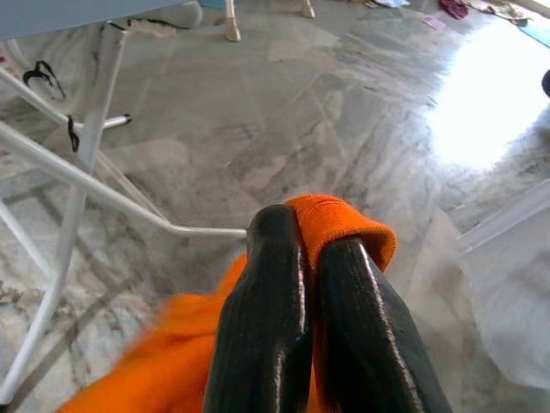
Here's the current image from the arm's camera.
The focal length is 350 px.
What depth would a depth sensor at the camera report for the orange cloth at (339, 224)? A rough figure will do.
In this image, the depth of the orange cloth at (339, 224) is roughly 7 cm.
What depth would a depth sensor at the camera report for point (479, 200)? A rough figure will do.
In this image, the depth of point (479, 200) is roughly 119 cm.
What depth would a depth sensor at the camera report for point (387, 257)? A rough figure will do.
In this image, the depth of point (387, 257) is roughly 8 cm.
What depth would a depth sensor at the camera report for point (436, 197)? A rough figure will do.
In this image, the depth of point (436, 197) is roughly 115 cm.
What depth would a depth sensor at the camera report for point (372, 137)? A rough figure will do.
In this image, the depth of point (372, 137) is roughly 127 cm.
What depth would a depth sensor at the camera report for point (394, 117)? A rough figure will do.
In this image, the depth of point (394, 117) is roughly 136 cm.
